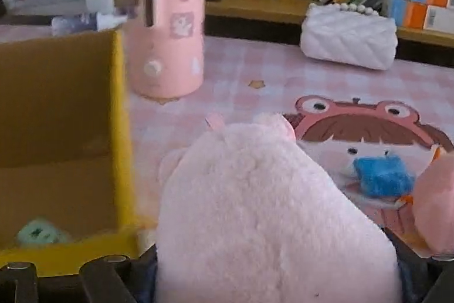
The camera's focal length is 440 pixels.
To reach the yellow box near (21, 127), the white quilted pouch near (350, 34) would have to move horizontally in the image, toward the left.
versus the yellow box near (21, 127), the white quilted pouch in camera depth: farther
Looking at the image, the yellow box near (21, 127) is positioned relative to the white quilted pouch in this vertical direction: down.
